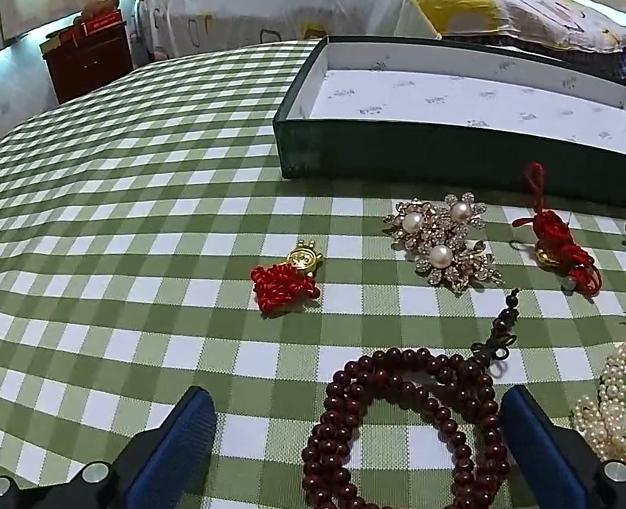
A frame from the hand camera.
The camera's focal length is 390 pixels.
Input: Depth to pixel <232, 24>, please.
Output: Approximately 92.7 centimeters.
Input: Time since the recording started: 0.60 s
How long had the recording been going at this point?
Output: The recording had been going for 0.60 s.
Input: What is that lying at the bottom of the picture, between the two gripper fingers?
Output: A string of dark red beads
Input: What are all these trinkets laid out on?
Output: A green and white checked cloth
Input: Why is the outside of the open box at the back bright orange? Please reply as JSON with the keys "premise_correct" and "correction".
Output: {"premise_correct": false, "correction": "The outside of the open box is dark green, not bright orange."}
